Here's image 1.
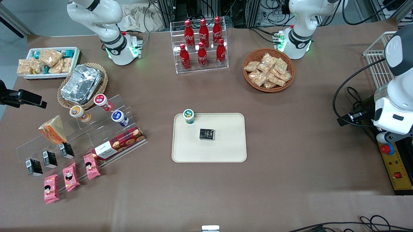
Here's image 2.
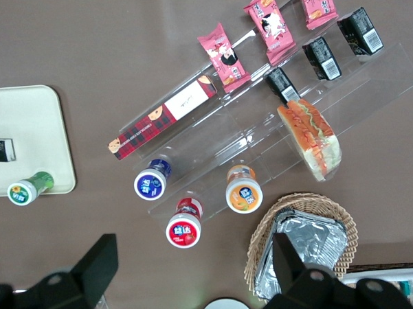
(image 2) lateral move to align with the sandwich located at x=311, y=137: right by 14.2 cm
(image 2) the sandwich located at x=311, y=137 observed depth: 36.3 cm
